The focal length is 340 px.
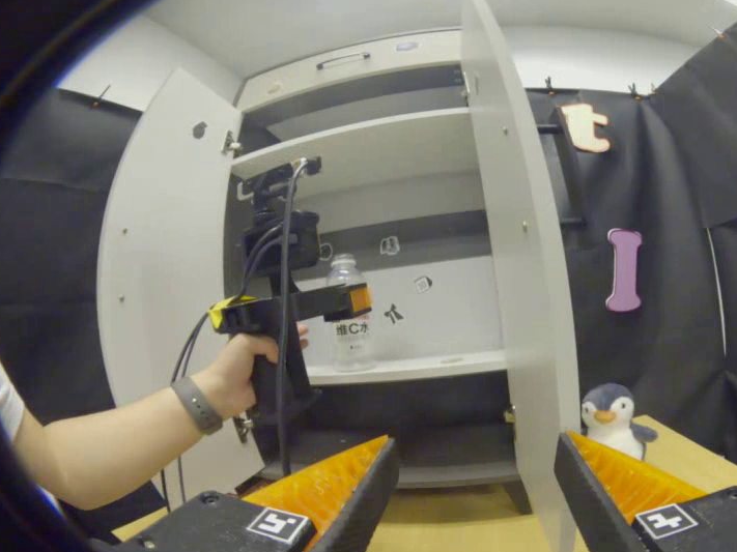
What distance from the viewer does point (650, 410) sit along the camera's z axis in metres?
0.73

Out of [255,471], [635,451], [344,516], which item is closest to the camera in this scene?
[344,516]

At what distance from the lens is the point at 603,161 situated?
2.685 ft

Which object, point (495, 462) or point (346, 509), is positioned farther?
point (495, 462)

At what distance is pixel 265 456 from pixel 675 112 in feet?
5.31

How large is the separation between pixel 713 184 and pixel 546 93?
70.8 cm

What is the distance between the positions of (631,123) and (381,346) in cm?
117.4

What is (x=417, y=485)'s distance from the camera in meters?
0.44

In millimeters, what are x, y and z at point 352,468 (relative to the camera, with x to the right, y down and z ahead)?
(-12, 87, 115)

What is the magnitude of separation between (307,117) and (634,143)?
101.7cm

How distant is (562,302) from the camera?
161 mm

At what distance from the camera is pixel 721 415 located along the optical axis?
21.32 inches

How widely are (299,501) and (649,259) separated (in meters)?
1.12

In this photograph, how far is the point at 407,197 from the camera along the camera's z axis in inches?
30.52

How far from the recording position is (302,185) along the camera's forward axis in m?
0.77

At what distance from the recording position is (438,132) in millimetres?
539

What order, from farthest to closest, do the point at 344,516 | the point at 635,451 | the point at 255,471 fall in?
the point at 255,471
the point at 635,451
the point at 344,516

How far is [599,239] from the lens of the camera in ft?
2.69

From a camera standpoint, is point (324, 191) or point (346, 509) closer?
point (346, 509)

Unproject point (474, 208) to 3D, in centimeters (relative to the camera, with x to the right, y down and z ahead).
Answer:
(23.4, -18.0, 72.3)

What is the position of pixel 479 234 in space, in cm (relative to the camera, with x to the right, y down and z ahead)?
(24.6, -11.0, 71.7)

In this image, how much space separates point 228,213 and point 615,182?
1070 mm

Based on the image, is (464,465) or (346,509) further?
(464,465)
